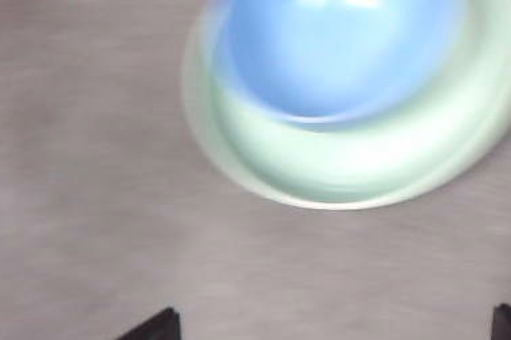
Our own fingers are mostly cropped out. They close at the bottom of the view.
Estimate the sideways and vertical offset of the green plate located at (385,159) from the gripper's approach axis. The sideways and vertical offset from the gripper's axis to the green plate located at (385,159) is 1.2 inches right and 1.8 inches down.
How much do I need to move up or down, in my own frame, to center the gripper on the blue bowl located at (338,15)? Nudge it 1.2 inches up.
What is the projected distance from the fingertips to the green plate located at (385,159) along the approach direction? The green plate located at (385,159): 9.2 inches.
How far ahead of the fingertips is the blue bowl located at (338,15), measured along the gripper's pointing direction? The blue bowl located at (338,15): 12.2 inches.
